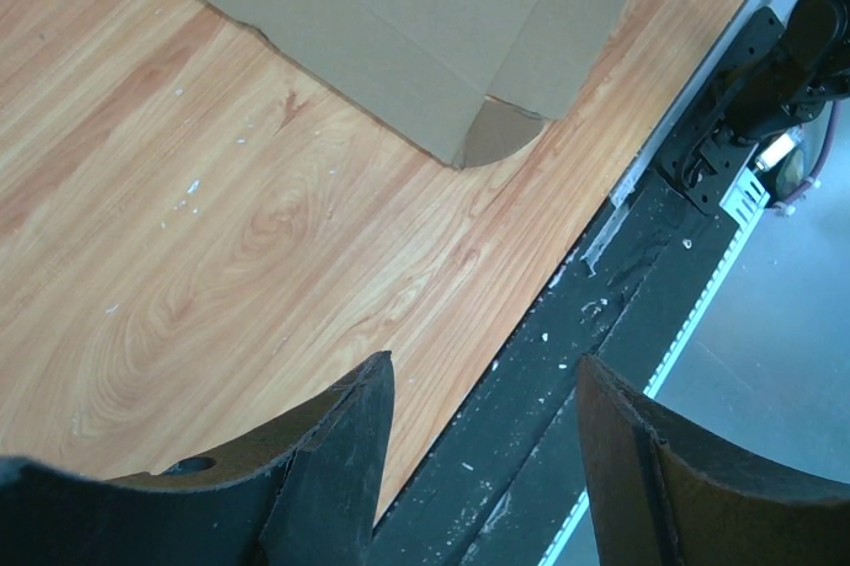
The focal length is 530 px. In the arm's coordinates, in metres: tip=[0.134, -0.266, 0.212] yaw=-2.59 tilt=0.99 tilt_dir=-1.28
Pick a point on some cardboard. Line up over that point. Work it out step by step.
Cardboard: pixel (462, 68)
Spot straight below the gripper: (365, 342)
Offset right in the picture ≈ 0.060 m
Offset up in the picture ≈ 0.187 m
Picture right, in the arm's axes = (cos(yaw), sin(yaw)) = (cos(-2.59), sin(-2.59)) = (-0.852, -0.524)
Picture up, in the arm's axes = (-sin(yaw), cos(yaw)) = (0.524, -0.852)
Move = offset right × picture right + offset up × picture up = 0.060 × (-0.852, -0.524) + 0.187 × (0.524, -0.852) = (0.047, -0.191) m
Goal = tip + move = (0.134, -0.266) + (0.047, -0.191) = (0.181, -0.457) m
Length of the move = √(0.047² + (-0.191)²) = 0.197 m
Lined up already (within 0.02 m)? 0.197 ≥ 0.02, so no
